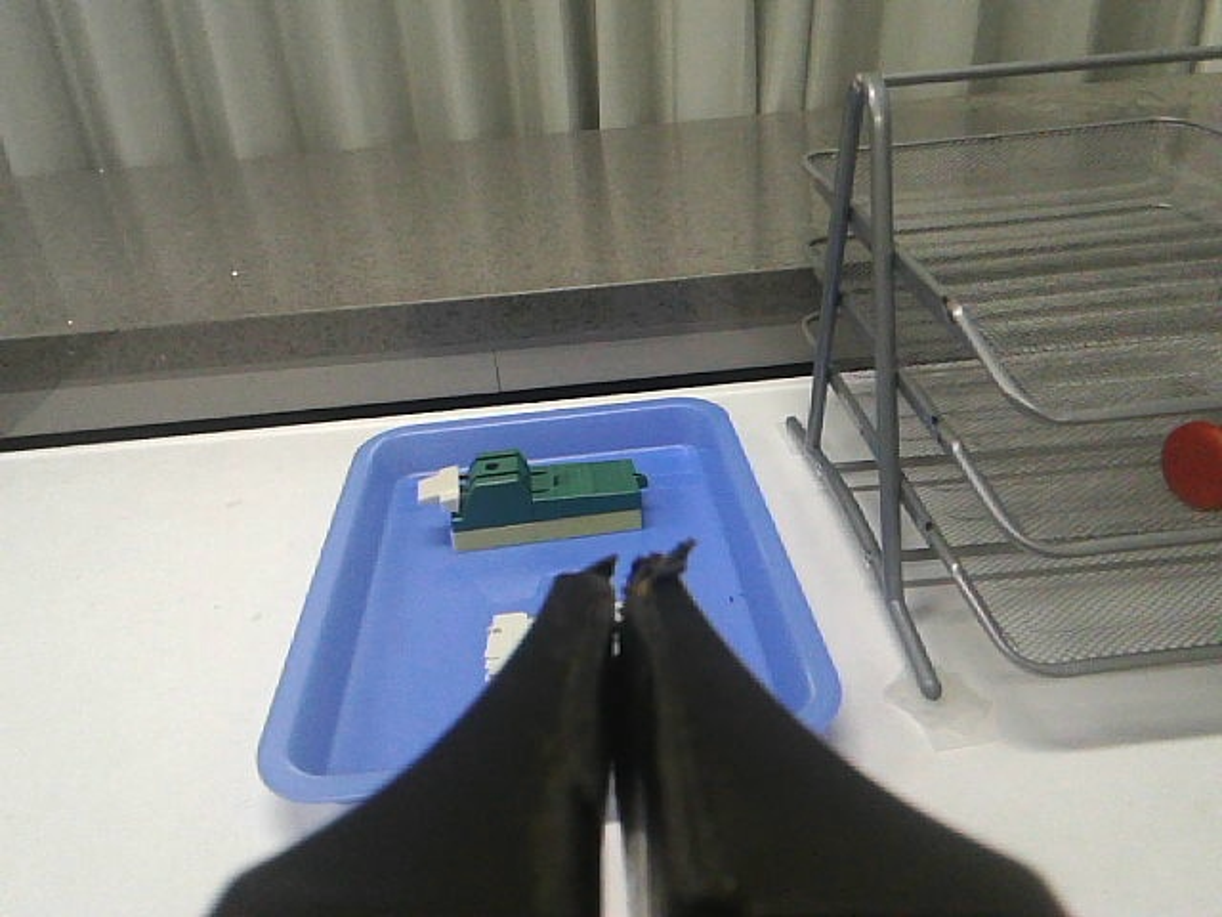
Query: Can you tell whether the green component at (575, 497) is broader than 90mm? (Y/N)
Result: N.
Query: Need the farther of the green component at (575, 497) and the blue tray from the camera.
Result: The green component lies farther out.
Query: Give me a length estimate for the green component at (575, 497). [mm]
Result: It's 118mm long.
